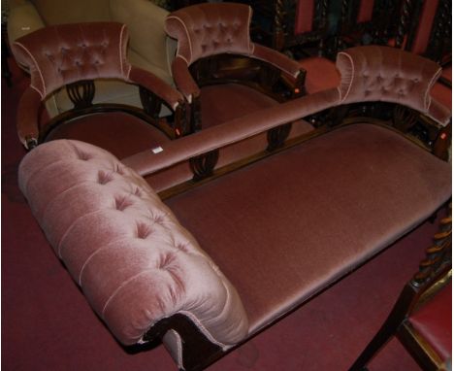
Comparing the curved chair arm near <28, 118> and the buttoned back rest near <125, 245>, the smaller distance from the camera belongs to the buttoned back rest.
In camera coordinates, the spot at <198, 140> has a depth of 6 ft.
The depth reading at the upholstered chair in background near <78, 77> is 7 ft.
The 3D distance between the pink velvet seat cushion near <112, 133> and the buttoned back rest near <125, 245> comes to 3 ft.
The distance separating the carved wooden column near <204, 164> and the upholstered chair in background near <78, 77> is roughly 2 ft.
